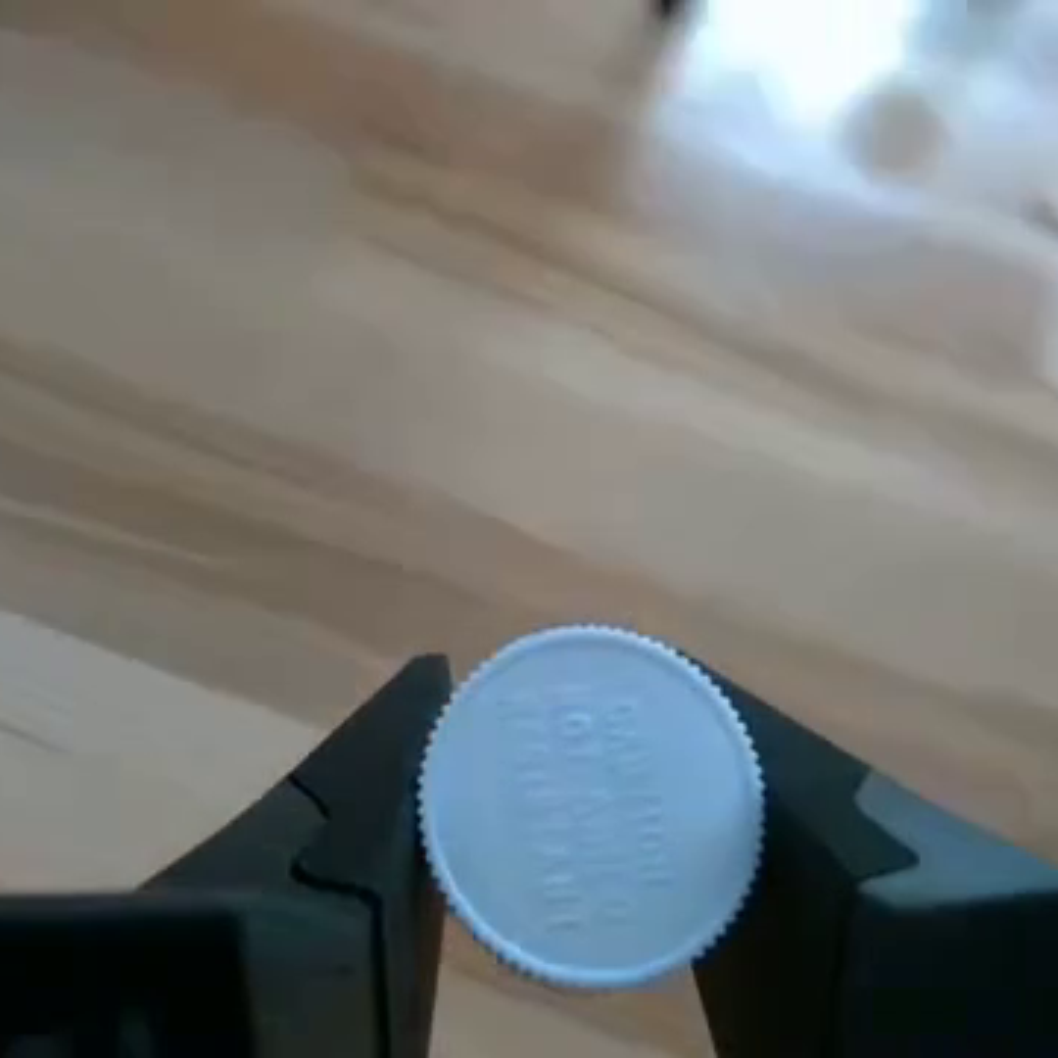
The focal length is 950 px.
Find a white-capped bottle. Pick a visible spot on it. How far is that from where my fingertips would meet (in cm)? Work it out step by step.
Where the fingertips would meet: pixel (561, 693), depth ~ 10.9 cm
White-capped bottle: pixel (595, 800), depth ~ 7.2 cm
Ahead = object depth - fingertip depth = 7.2 - 10.9 = -3.7 cm
Right of the fingertips ~ -0.1 cm
Down from the fingertips ~ 0.2 cm
Distance = sqrt(ahead**2 + right**2 + down**2) = sqrt((-3.7)**2 + (-0.1)**2 + 0.2**2) = 3.7 cm
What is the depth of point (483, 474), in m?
0.203
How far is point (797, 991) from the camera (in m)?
0.066
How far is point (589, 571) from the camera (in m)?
0.198
